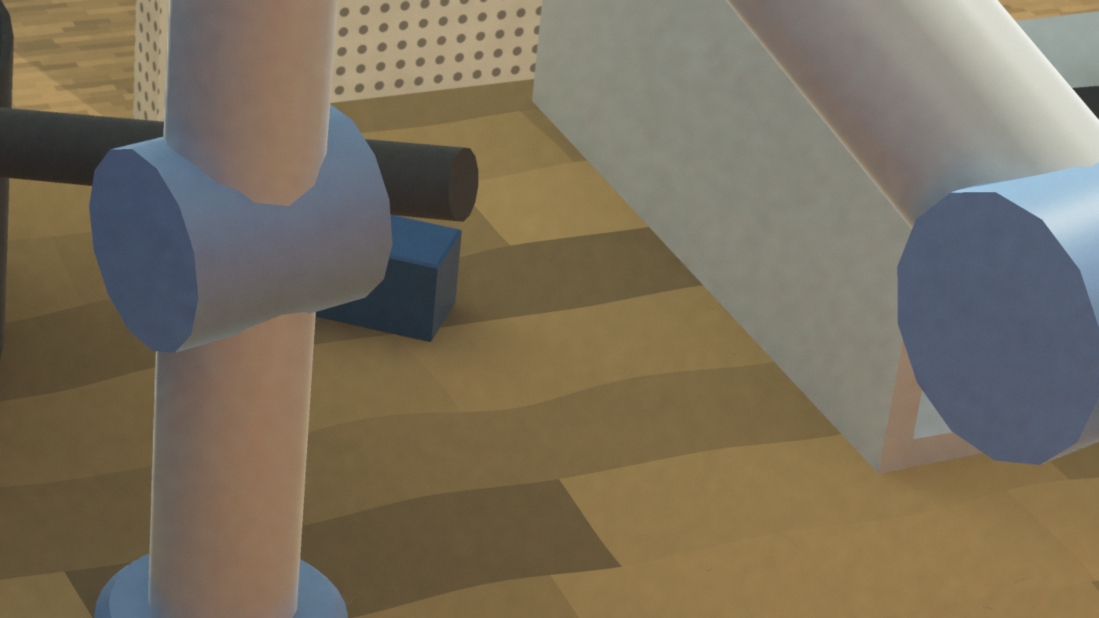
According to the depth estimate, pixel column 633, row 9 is 1101 mm from the camera.
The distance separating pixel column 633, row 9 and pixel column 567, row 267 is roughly 103 mm.
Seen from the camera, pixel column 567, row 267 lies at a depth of 1082 mm.
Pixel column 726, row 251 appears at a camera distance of 1060 mm.
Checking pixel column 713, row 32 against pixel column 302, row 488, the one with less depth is pixel column 302, row 488.
